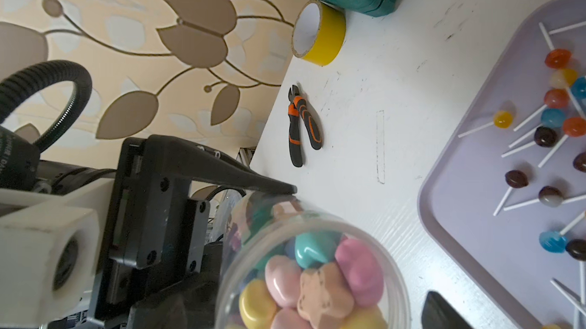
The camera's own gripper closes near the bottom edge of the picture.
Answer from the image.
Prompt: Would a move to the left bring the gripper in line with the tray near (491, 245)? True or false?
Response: False.

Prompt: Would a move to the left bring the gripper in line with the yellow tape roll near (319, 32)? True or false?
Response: False.

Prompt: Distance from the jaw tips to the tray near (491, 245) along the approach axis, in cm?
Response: 12.6 cm.

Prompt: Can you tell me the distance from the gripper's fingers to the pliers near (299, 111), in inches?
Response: 17.1 in.

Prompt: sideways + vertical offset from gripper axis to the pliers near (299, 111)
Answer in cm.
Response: 0.2 cm to the right, 8.4 cm down.

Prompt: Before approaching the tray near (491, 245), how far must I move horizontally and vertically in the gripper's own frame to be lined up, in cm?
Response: 16.8 cm to the right, 9.3 cm down.

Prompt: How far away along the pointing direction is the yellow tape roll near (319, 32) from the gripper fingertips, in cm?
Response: 40.1 cm.

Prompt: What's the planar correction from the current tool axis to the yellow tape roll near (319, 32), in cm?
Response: 3.1 cm to the right, 4.3 cm up.

